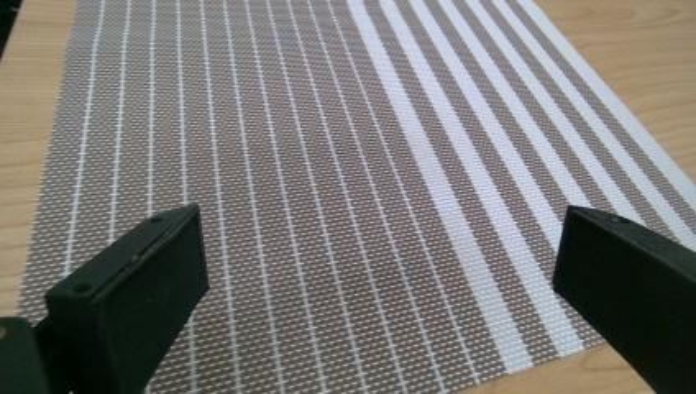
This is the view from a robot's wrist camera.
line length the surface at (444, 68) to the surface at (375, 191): 10.1 cm
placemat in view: true
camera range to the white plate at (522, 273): white plate not found
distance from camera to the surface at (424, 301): 13.2 cm
